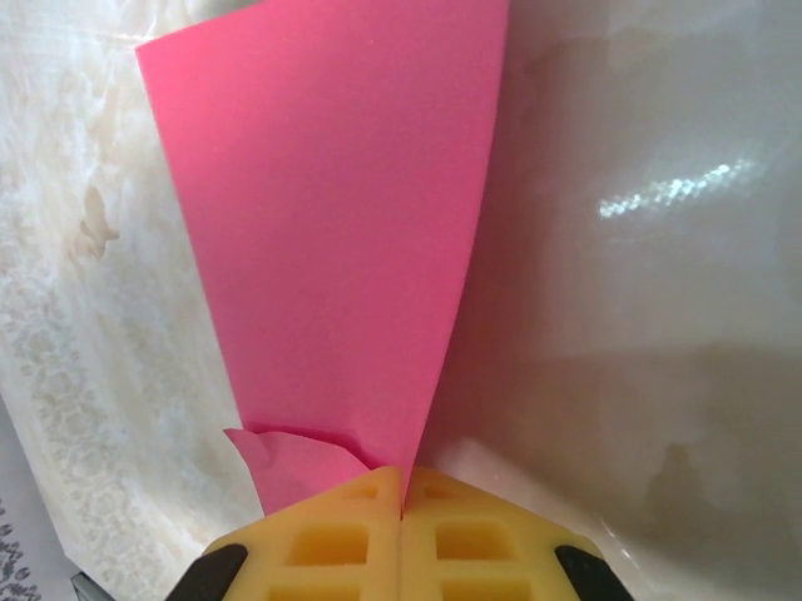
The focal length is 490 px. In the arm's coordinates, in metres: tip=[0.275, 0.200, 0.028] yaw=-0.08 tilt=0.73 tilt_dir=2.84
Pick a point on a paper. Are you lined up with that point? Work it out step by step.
Paper: at (323, 124)
Where the gripper would land if it went straight down: (462, 448)
Gap right in the image ~ -0.034 m
Gap up in the image ~ 0.066 m
Image right, in the arm's axes = (cos(yaw), sin(yaw)) = (cos(-0.08), sin(-0.08)) = (0.997, -0.080)
Image up, in the arm's axes = (-sin(yaw), cos(yaw)) = (0.080, 0.997)
Move = gap right * image right + gap up * image up = -0.034 * (0.997, -0.080) + 0.066 * (0.080, 0.997) = (-0.029, 0.069) m
Target = tip + move = (0.275, 0.200) + (-0.029, 0.069) = (0.246, 0.269) m
Length of the move = sqrt((-0.029)**2 + 0.069**2) = 0.075 m
Lined up (within 0.02 m)? 0.075 >= 0.02, so no
